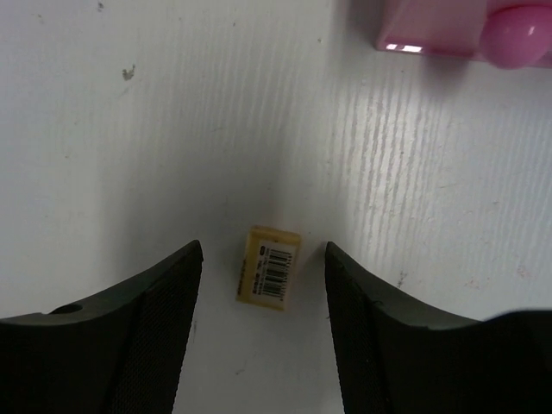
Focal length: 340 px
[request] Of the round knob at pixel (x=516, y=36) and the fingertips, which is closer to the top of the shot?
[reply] The round knob at pixel (x=516, y=36) is nearer the top of the shot than the fingertips.
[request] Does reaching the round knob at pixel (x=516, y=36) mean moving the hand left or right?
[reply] Should be right.
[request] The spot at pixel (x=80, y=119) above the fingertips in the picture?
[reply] Yes.
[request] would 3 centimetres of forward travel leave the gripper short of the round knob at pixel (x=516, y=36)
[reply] no
